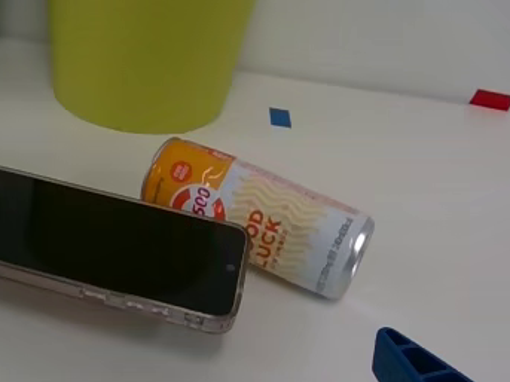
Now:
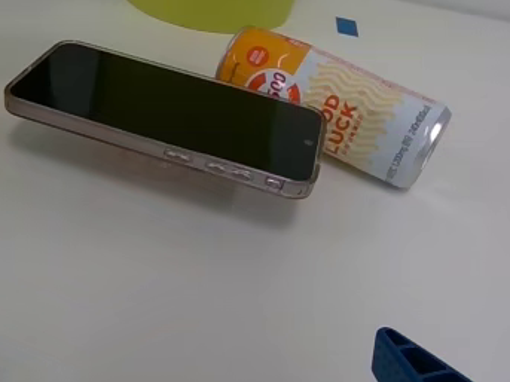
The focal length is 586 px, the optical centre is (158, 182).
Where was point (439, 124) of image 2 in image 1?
[363, 234]
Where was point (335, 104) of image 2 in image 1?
[259, 219]
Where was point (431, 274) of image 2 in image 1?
out of view
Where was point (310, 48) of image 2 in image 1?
[233, 160]
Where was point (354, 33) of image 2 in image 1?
[287, 124]
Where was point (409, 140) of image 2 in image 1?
[334, 254]
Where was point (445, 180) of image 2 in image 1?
[377, 284]
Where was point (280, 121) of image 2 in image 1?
[202, 244]
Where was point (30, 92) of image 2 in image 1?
out of view
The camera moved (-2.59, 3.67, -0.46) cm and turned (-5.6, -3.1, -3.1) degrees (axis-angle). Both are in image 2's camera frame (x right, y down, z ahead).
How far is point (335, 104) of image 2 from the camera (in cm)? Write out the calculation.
Match in image 1: (259, 219)
Lens distortion: small
Corrected for the turn = (259, 219) rotated by (5.6, 3.1, 3.1) degrees = (291, 168)
Shift in y = 168 - 104 = 64 px
Pixels from centre = 168 - 182 = -14 px
Depth = (focal length * move down - pixels from centre * move ahead) / shift = (586 * 3.67 - (-14) * (-0.46)) / 64 = (2150.62 - 6.44) / 64 = 2144.18 / 64 = 33.5 cm
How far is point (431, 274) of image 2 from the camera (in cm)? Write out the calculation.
Match in image 1: out of view, so can't triangulate
Depth by eye ≈ 29.1 cm
